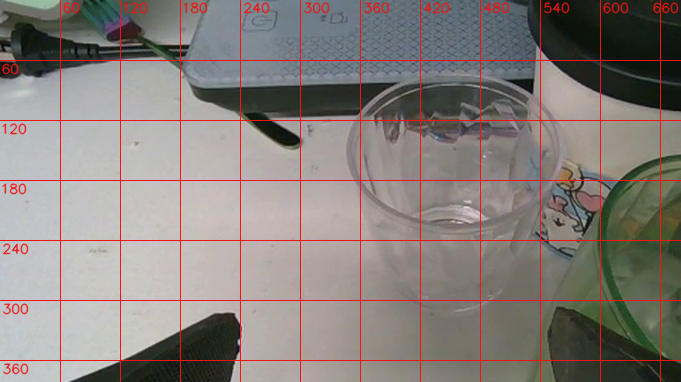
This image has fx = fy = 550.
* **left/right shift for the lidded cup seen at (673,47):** Right 81 mm.
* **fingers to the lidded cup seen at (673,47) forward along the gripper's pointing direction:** 59 mm.
